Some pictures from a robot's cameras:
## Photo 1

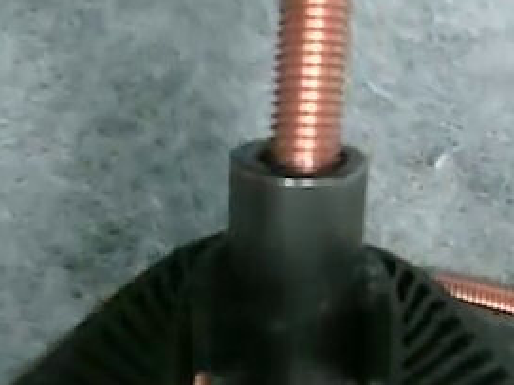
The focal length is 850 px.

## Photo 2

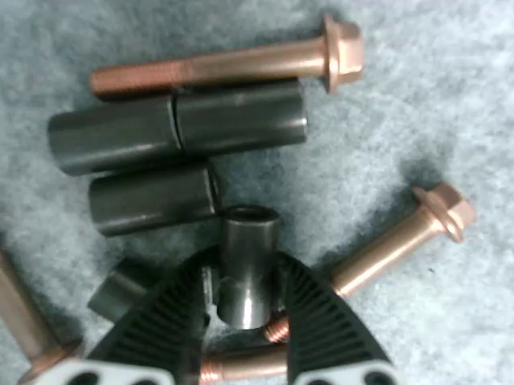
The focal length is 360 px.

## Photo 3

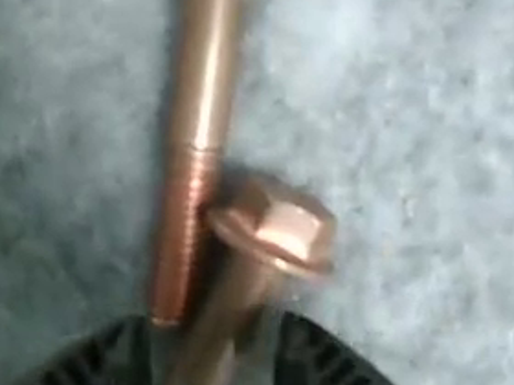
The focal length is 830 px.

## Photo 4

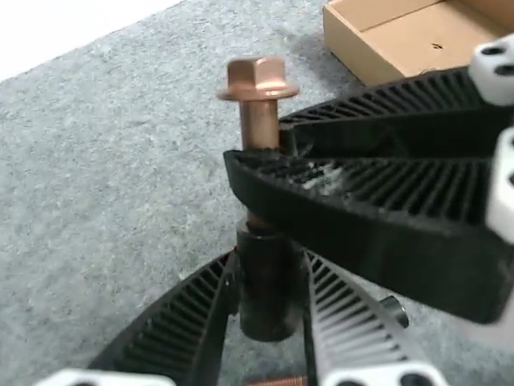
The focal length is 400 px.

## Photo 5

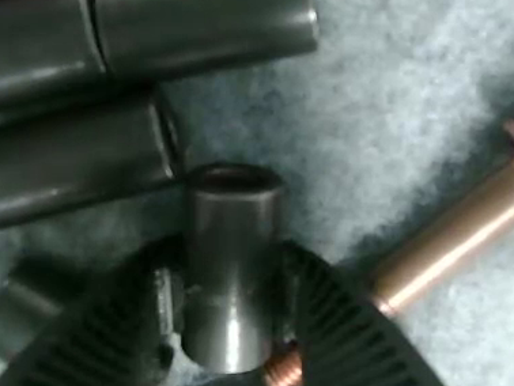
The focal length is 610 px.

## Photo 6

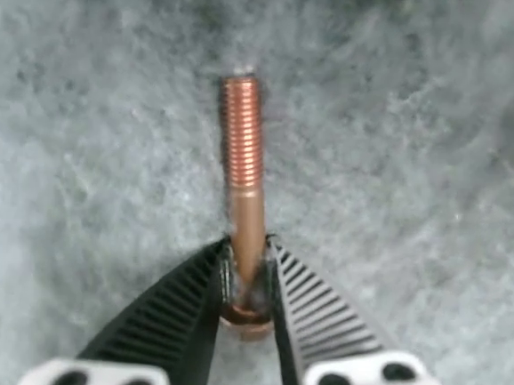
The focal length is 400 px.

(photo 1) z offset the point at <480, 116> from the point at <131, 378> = 5 inches
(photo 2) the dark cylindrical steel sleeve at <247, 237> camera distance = 4 inches
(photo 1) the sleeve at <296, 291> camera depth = 4 inches
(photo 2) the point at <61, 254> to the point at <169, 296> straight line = 2 inches
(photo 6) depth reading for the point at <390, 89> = 4 inches
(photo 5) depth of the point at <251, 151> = 4 inches
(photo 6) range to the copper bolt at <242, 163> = 4 inches
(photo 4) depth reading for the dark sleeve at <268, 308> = 5 inches
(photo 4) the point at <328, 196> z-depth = 3 inches
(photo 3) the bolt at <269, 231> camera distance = 5 inches
